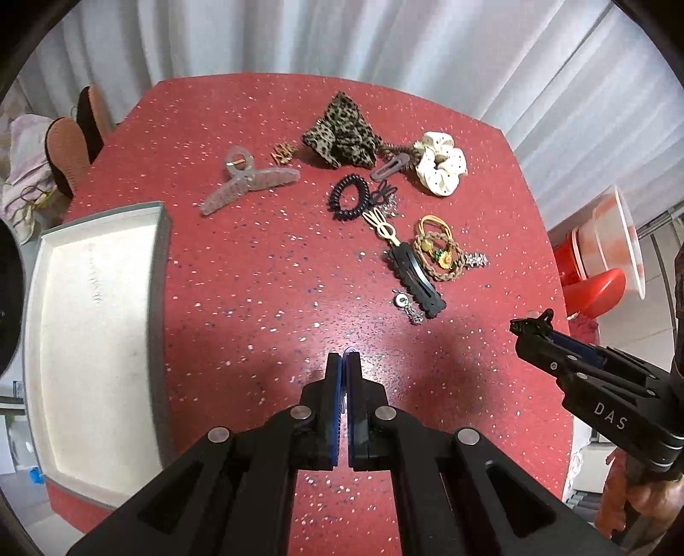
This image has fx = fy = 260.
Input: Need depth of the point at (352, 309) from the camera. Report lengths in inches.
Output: 9.5 in
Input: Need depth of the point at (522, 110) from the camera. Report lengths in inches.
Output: 15.9 in
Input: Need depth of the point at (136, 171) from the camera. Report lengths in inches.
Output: 9.3 in
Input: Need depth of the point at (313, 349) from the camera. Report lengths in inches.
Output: 8.8 in
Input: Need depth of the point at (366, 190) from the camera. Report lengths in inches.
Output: 11.0 in
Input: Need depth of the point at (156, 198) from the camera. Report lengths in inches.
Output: 9.2 in
